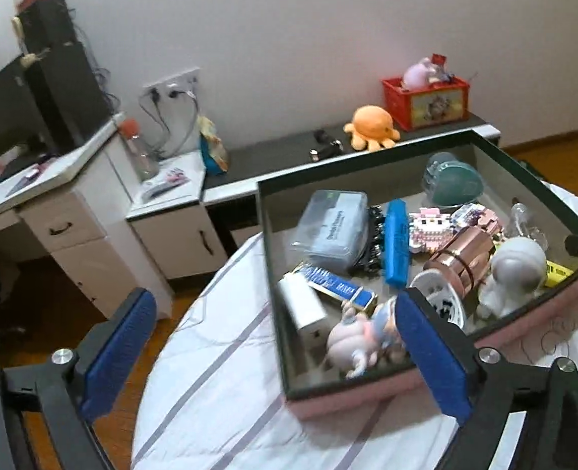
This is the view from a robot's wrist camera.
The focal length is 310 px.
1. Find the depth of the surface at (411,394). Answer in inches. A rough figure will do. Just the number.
8
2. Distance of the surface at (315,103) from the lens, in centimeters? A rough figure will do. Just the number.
122
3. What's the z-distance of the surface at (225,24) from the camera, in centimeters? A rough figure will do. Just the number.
96
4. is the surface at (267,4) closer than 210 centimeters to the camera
Yes.
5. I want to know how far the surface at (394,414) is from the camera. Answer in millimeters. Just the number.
182
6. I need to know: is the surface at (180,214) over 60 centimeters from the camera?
Yes.
